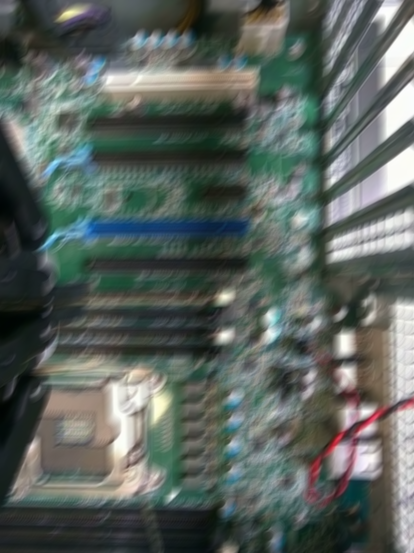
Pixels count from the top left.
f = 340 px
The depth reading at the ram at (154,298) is 197 mm.
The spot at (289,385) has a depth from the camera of 188 mm.
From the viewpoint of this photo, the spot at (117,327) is 198 mm away.
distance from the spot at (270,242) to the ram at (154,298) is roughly 75 mm
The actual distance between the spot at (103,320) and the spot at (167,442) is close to 81 mm.
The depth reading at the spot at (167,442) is 197 mm.
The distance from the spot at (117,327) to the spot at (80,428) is 62 mm.
